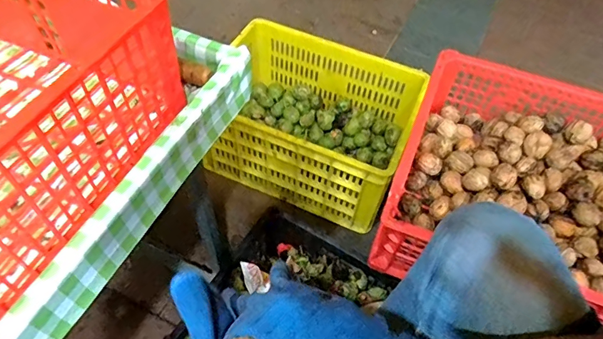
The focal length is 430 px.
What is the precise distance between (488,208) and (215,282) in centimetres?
54.9

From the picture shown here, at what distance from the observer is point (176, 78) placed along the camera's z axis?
1.553 ft

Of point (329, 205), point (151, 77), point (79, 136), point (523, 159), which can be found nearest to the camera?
point (79, 136)

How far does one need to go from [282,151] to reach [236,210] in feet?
0.70

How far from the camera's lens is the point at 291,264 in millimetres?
844

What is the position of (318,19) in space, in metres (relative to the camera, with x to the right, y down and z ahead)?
(0.062, -0.567, 1.630)

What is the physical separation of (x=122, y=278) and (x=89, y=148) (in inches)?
28.06

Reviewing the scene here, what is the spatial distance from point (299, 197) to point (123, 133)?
75.0cm

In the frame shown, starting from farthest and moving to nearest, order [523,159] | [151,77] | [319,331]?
[523,159] > [151,77] > [319,331]

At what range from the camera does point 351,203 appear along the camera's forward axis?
1.05 meters

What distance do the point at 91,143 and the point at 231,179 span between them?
80.9 cm

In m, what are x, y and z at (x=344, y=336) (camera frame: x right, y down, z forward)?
(0.026, 0.099, 0.258)

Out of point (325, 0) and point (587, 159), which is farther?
point (325, 0)

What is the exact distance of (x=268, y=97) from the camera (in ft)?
4.19

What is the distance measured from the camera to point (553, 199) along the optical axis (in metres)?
0.62

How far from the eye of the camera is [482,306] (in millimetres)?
365

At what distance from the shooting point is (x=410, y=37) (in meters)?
1.64

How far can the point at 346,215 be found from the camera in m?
1.10

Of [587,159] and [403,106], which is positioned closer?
[587,159]

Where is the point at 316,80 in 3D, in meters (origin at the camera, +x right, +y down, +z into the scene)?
(0.045, -0.261, 1.266)

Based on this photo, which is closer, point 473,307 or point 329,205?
point 473,307

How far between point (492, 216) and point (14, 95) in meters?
0.51

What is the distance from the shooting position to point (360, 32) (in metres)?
1.59
